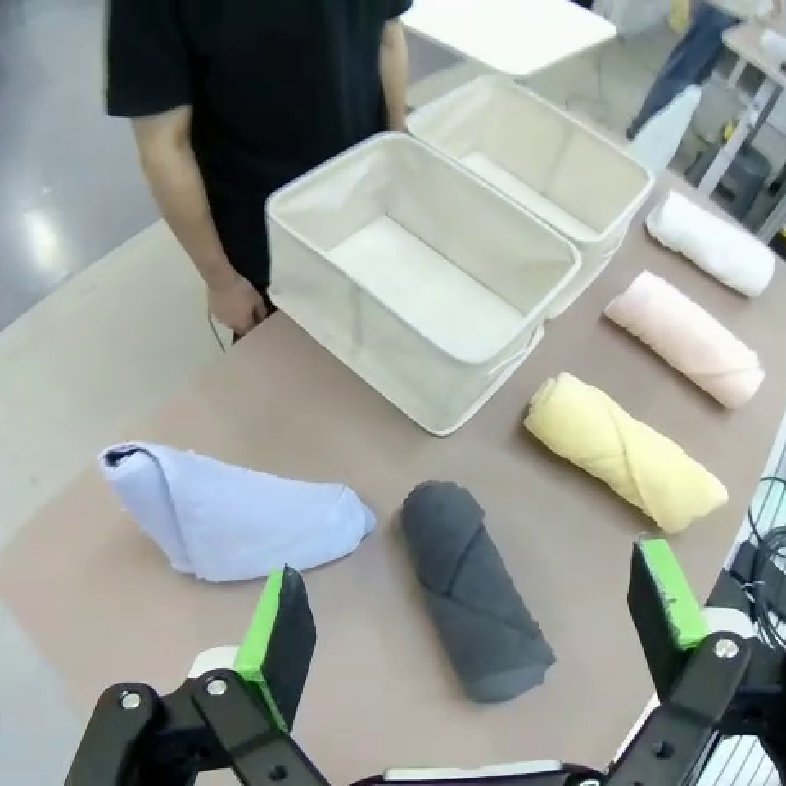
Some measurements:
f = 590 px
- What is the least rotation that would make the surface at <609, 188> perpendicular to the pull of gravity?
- 89°
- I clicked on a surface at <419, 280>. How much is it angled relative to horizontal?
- 1°
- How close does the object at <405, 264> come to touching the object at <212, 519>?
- 11.1 centimetres
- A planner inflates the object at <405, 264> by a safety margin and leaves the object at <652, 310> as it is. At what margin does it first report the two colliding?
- 8.8 centimetres
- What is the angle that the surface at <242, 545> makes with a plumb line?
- 18°
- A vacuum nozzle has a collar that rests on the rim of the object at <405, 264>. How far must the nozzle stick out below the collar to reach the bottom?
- 13.4 centimetres
